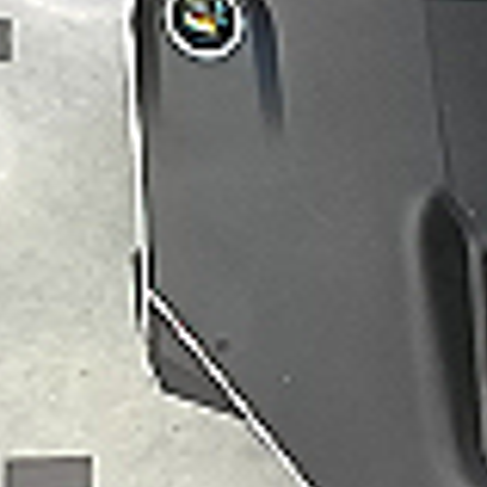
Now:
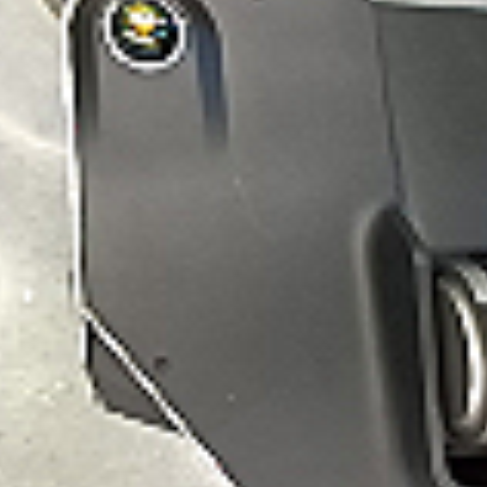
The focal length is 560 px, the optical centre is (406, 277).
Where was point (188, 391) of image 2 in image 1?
[248, 374]
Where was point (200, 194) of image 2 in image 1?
[257, 180]
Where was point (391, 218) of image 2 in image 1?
[441, 204]
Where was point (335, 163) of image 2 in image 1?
[386, 149]
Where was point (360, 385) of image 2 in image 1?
[412, 366]
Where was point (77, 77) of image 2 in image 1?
[139, 65]
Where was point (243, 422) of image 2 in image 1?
[300, 401]
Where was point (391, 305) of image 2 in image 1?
[442, 288]
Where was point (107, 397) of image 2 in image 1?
[164, 378]
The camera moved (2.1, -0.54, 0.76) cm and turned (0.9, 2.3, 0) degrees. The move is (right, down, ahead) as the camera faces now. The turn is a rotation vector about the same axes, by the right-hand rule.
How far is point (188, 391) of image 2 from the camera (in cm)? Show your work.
In image 1: (248, 374)
Lens distortion: small
With the camera's turn undone = (248, 374) rotated by (-0.9, -2.3, 0) degrees = (223, 384)
Shift in x = 223 − 188 = 35 px
Pixels from centre = 223 − 406 = -183 px
Depth = (focal length × move right − pixels from centre × move ahead) / shift = (560 × 2.1 − (-183) × 0.76) / 35 = (1176 − (-139.08)) / 35 = 1315.08 / 35 = 37.6 cm
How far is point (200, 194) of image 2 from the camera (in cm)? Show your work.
In image 1: (257, 180)
Lens distortion: small
With the camera's turn undone = (257, 180) rotated by (-0.9, -2.3, 0) degrees = (233, 188)
Shift in x = 233 − 200 = 33 px
Pixels from centre = 233 − 406 = -173 px
Depth = (focal length × move right − pixels from centre × move ahead) / shift = (560 × 2.1 − (-173) × 0.76) / 33 = (1176 − (-131.48)) / 33 = 1307.48 / 33 = 39.6 cm
